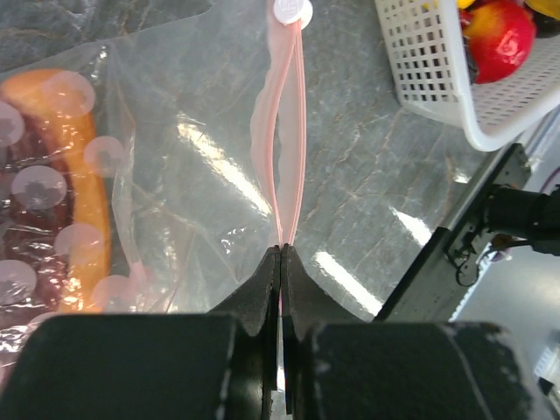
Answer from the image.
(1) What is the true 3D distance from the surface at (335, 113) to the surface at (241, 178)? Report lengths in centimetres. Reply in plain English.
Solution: From the surface at (335, 113) to the surface at (241, 178) it is 11.3 cm.
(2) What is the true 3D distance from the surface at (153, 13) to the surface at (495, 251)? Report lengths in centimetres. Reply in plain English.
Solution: From the surface at (153, 13) to the surface at (495, 251) it is 53.9 cm.
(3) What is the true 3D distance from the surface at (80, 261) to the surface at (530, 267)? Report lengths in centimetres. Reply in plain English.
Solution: From the surface at (80, 261) to the surface at (530, 267) it is 67.3 cm.
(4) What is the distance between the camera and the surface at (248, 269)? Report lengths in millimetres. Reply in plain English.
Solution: Relative to the camera, the surface at (248, 269) sits at a depth of 319 mm.
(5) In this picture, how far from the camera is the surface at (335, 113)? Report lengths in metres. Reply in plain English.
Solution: Seen from the camera, the surface at (335, 113) lies at a depth of 0.330 m.
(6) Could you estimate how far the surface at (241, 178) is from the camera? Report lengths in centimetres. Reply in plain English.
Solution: From the lens, the surface at (241, 178) is about 29.8 cm away.
